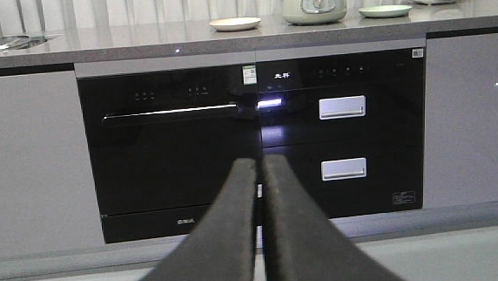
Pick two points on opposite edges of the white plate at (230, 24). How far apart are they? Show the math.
Real span ≈ 17.1 cm
Endpoints: (212, 26), (258, 22)
Apparent span = √((258 - 212)² + (26 - 22)²) = 46 px
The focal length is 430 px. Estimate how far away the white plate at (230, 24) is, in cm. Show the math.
Distance from the camera = focal length · real span / apparent span = 430 · 17.1 / 46 = 159.8 cm
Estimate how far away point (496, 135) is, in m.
1.601
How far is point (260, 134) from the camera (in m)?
1.519
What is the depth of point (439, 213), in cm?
167.1
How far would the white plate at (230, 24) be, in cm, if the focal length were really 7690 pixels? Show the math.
Distance from the camera = focal length · real span / apparent span = 7690 · 17.1 / 46 = 2858.7 cm
